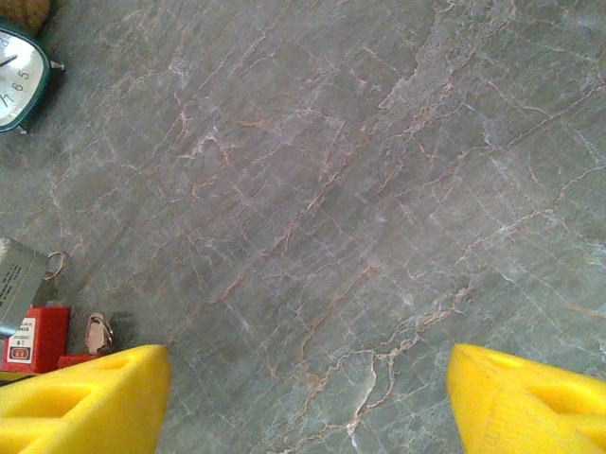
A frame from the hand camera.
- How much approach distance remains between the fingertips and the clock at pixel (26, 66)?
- 256 millimetres
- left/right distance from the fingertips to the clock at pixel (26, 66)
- left: 229 millimetres
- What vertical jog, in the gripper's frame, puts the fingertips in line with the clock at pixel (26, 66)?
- up: 57 millimetres
